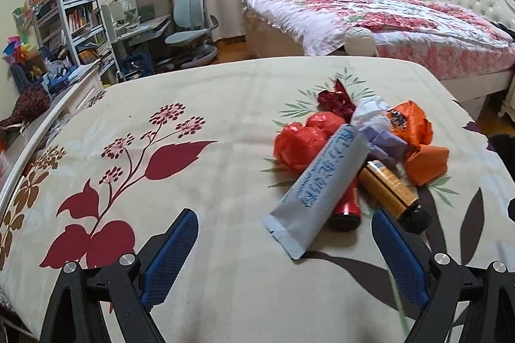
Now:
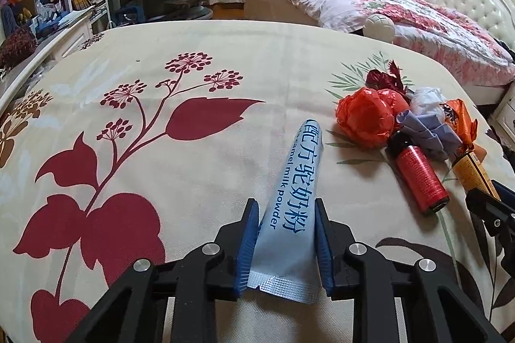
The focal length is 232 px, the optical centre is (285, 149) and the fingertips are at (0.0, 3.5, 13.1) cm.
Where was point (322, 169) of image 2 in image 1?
[250, 193]
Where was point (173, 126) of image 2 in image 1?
[149, 170]
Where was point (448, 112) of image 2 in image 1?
[396, 117]
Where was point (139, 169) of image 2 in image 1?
[125, 203]
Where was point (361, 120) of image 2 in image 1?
[289, 147]
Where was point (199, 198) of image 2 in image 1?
[161, 221]
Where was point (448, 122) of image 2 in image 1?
[395, 128]
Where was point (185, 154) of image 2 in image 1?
[155, 189]
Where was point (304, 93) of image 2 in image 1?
[253, 127]
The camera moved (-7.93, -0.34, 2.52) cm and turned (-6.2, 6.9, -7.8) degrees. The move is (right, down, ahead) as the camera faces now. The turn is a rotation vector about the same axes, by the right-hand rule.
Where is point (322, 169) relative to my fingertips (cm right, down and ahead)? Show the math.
In image 1: (250, 193)
Lens distortion: small
With the camera's turn undone = (250, 193) rotated by (6.2, -6.9, 7.8) degrees = (217, 161)
Shift in x = 217 − 322 = -105 px
Pixels from centre = 217 − 285 = -68 px
Depth = (focal length × move right − pixels from centre × move ahead) ÷ shift = (232 × (-7.93) − (-68) × 2.52) ÷ (-105) = (-1839.76 − (-171.36)) ÷ (-105) = -1668.4 ÷ (-105) = 15.9 cm
Right of the camera = (x − centre x) × depth ÷ focal length = (322 − 285) × 15.9 ÷ 232 = 2.5 cm
Down from the camera = (y − centre y) × depth ÷ focal length = (169 − 149) × 15.9 ÷ 232 = 1.4 cm
Offset = (right, down, depth) − fingertips = (2.5, 1.4, 15.9) − (0.0, 3.5, 13.1) = (2.5, -2.1, 2.8) cm
Would the fingertips close on that exact spot? no
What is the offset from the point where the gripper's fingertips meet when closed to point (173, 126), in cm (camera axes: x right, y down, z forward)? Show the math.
In image 1: (149, 170)
Lens distortion: too large to triangulate
Estimated depth ≈ 17.2 cm
Right of the camera ≈ -9.2 cm
Down from the camera ≈ -1.8 cm
Offset = (right, down, depth) − fingertips = (-9.2, -1.8, 17.2) − (0.0, 3.5, 13.1) = (-9.2, -5.3, 4.1) cm
Would the fingertips close on that exact spot? no
